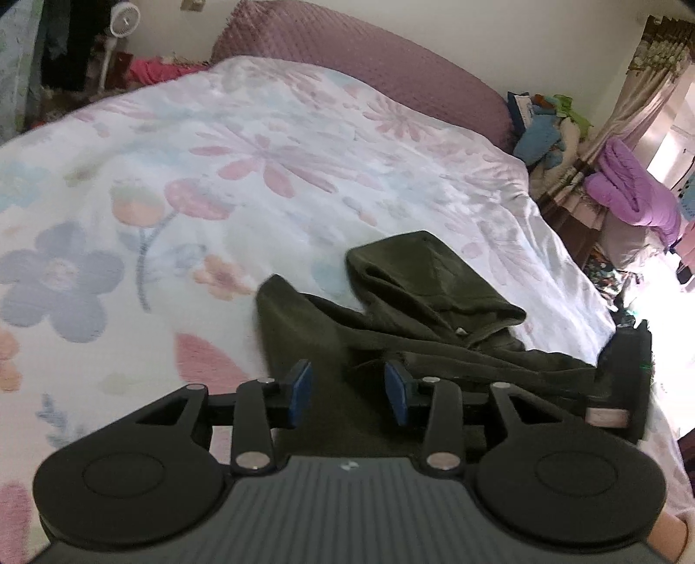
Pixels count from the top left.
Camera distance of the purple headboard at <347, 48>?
approximately 143.6 cm

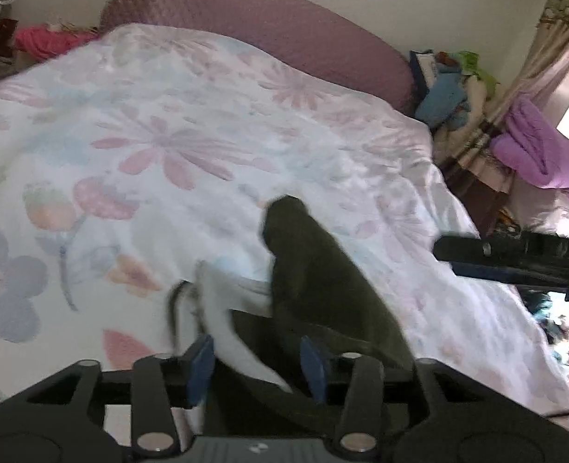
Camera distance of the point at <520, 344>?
approximately 79.1 cm

